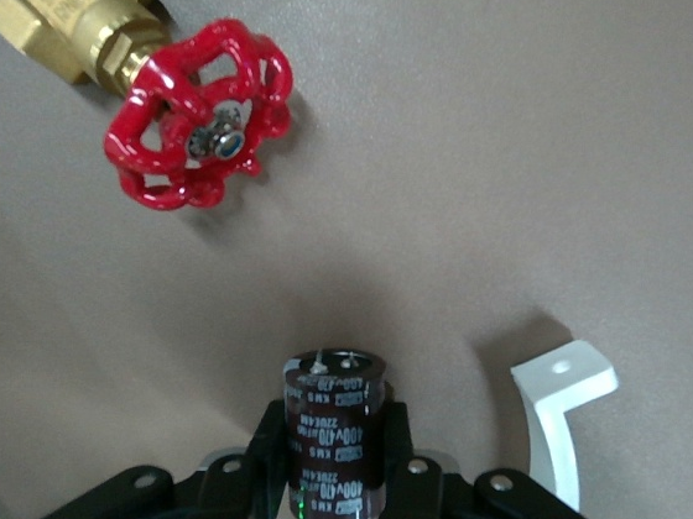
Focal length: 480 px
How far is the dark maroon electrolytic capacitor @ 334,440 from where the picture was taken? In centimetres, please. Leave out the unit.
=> 13.3
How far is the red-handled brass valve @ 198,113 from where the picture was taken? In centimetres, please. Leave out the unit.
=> 10.2
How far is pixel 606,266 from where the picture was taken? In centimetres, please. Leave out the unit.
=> 15.1
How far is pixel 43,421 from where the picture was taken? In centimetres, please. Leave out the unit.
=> 16.3
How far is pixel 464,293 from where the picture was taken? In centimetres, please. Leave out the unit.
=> 15.3
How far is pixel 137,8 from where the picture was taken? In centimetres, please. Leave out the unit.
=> 12.4
